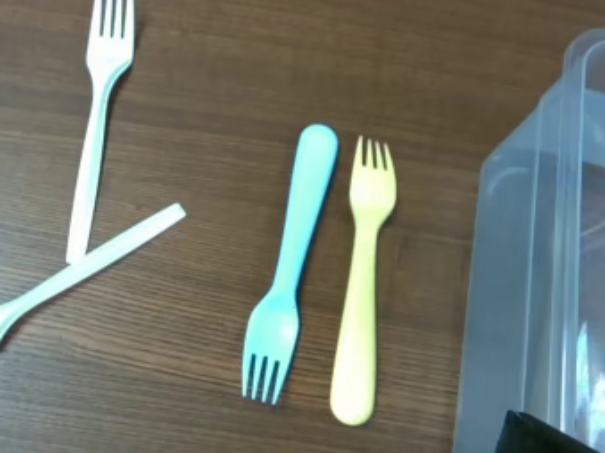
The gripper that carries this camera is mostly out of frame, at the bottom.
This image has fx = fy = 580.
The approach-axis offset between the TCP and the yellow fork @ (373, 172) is 23.7 centimeters.
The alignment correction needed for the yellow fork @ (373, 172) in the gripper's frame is 8.5 centimeters to the right and 3.8 centimeters down.
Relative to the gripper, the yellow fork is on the right.
